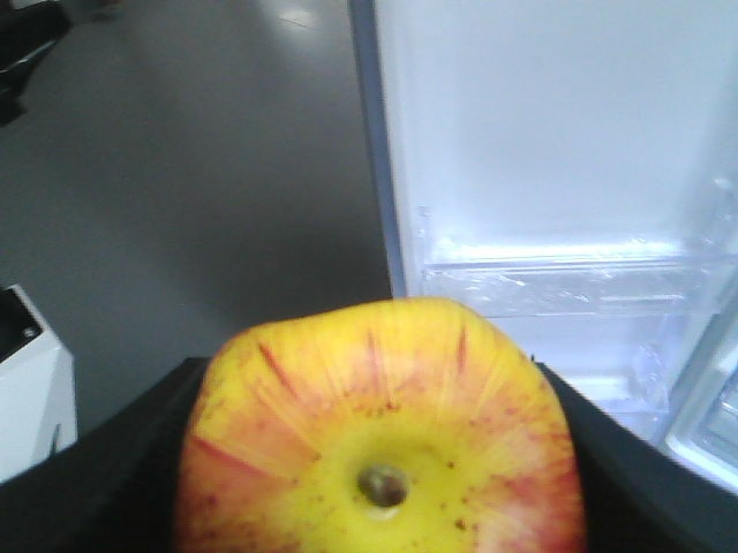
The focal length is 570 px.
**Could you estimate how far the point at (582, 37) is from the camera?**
42.7 centimeters

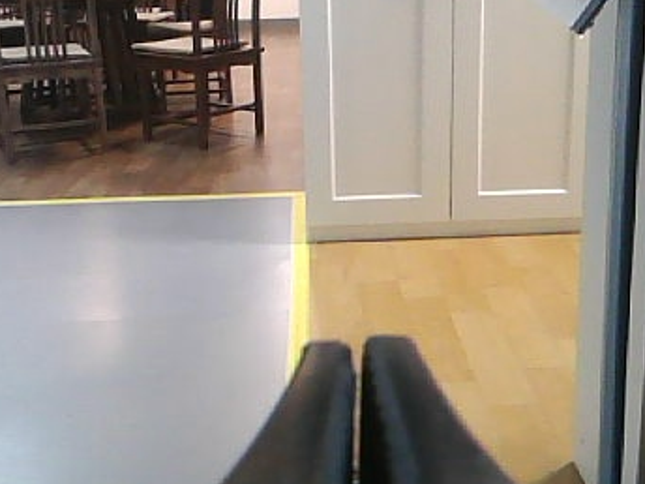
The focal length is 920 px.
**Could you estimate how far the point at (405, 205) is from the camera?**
292.2 centimeters

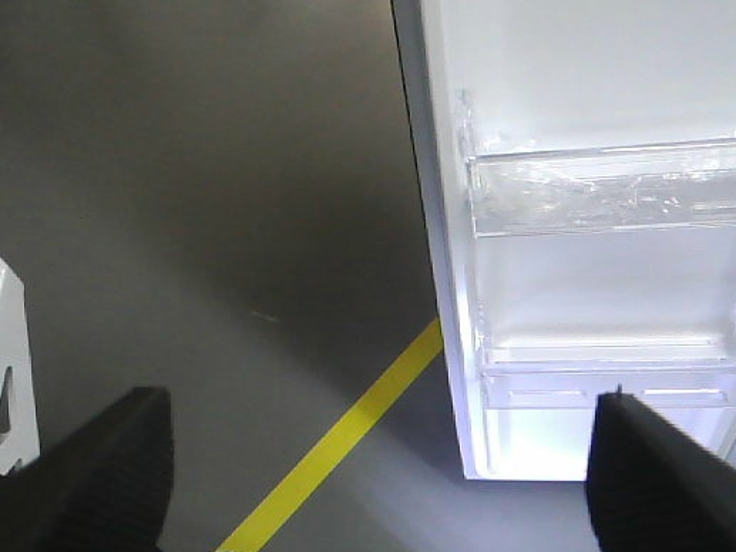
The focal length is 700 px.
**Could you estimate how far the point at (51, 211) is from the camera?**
181.8 centimeters

